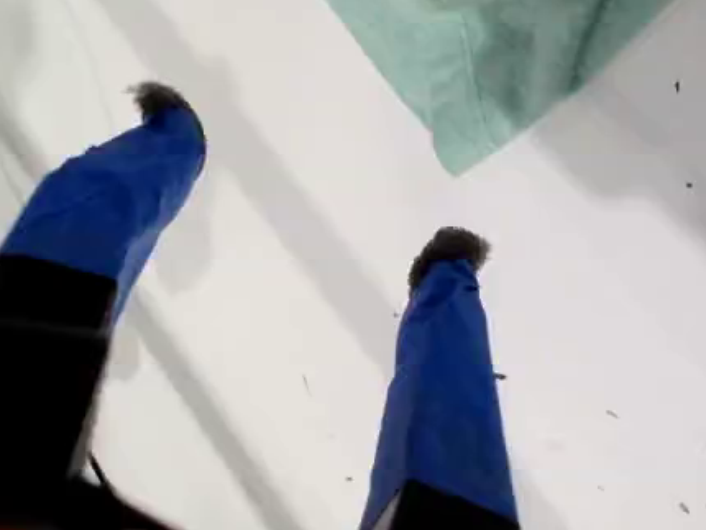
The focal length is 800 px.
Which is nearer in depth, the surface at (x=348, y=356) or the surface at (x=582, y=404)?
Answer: surface at (x=582, y=404)
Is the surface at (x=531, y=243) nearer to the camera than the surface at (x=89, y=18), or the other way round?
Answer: surface at (x=531, y=243)
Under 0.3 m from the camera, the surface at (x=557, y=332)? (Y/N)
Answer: Y
